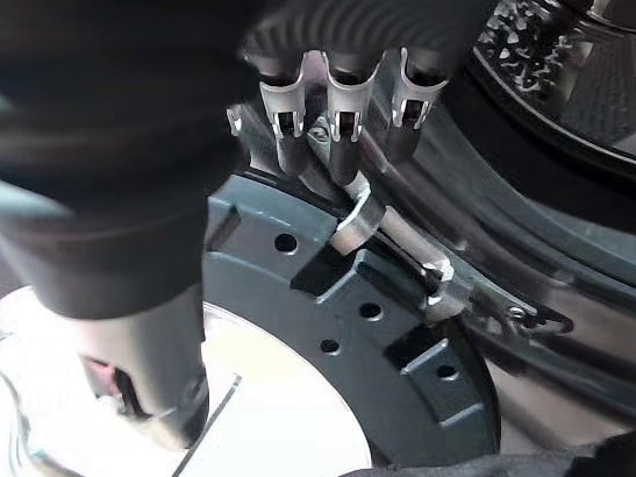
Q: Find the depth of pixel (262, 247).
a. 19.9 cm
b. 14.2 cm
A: a.
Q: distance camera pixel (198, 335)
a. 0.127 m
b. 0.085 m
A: b.
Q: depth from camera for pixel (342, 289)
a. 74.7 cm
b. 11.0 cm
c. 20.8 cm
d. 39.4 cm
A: c.
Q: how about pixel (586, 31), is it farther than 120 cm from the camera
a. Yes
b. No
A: b.
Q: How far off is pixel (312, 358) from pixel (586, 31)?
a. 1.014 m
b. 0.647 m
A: b.
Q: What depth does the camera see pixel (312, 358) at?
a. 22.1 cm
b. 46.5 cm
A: a.
